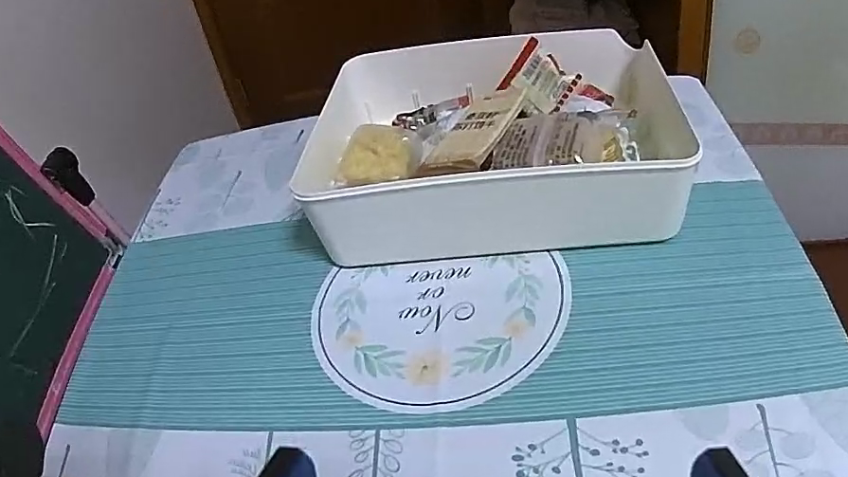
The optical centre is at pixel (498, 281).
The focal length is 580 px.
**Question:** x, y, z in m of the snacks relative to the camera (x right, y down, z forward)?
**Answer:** (-0.007, -0.133, 0.461)

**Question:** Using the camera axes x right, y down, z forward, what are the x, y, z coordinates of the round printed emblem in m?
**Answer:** (-0.045, 0.023, 0.423)

